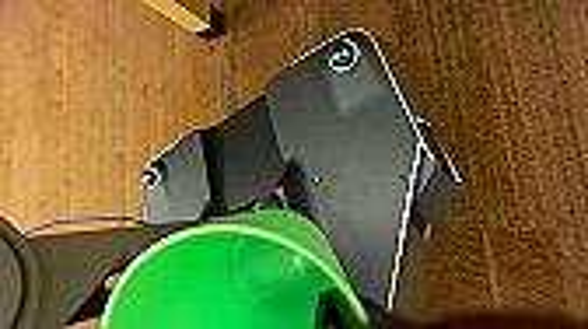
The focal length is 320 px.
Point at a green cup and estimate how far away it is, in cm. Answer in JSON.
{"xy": [243, 271], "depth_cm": 17.7}
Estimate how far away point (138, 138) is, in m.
1.251
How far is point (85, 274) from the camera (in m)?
0.258
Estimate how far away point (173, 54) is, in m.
1.179
